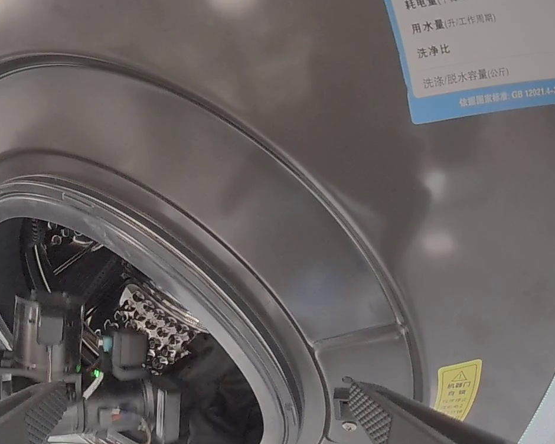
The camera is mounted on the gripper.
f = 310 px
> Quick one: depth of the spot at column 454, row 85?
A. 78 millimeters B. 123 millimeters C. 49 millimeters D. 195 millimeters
A. 78 millimeters
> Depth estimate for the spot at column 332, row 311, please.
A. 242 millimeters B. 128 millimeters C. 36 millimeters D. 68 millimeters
B. 128 millimeters
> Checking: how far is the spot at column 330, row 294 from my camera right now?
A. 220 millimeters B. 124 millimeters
B. 124 millimeters
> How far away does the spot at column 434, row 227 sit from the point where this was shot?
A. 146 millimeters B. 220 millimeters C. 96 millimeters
C. 96 millimeters
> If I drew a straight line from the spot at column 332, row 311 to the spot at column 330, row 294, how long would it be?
9 millimeters
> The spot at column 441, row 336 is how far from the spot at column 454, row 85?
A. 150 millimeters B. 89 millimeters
B. 89 millimeters
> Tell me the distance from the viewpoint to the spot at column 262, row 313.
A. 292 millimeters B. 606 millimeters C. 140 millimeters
C. 140 millimeters
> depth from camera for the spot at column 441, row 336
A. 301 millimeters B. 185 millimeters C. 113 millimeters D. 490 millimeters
C. 113 millimeters
